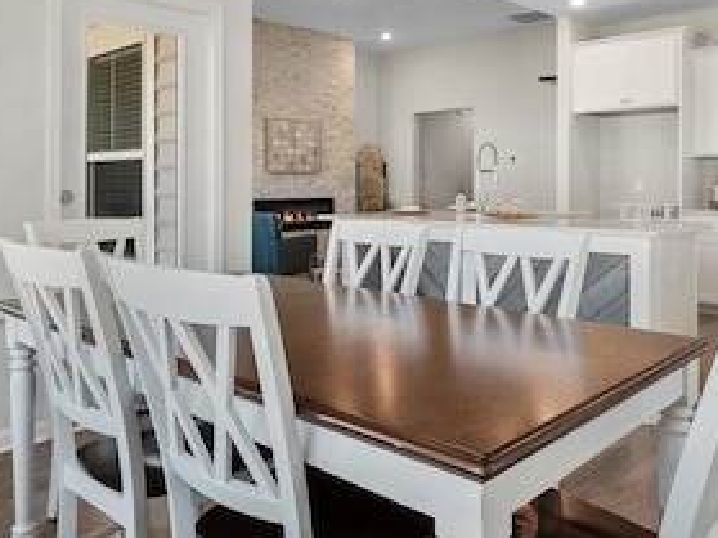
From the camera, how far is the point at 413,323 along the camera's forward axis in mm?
1810

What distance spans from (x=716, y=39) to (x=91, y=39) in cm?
540

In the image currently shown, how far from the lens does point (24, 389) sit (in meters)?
2.09

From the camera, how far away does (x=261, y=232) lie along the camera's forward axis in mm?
6555

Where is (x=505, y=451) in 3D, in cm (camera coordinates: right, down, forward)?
(20, 24, 99)

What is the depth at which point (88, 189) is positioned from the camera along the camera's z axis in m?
3.30

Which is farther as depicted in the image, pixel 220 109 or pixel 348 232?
pixel 220 109

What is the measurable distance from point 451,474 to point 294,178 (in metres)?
7.14

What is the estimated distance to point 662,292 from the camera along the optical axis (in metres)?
3.29

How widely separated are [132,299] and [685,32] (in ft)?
19.6

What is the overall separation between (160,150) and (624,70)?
4.40 meters

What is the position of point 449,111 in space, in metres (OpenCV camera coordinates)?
(1.18, -2.09, 9.01)

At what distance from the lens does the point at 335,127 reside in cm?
836

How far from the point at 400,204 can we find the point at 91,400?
8017 millimetres

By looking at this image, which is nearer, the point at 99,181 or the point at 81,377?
the point at 81,377

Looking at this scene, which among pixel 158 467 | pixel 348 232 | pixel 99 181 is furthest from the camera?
pixel 99 181

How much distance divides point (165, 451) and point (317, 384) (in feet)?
1.08

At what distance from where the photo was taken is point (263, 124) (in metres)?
7.62

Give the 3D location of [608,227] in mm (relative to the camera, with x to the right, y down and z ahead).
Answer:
(1196, -215, 3377)

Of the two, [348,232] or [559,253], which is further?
[348,232]

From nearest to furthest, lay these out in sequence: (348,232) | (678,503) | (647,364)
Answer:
(678,503) → (647,364) → (348,232)

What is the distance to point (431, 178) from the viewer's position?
9457mm

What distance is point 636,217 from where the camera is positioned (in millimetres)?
4125
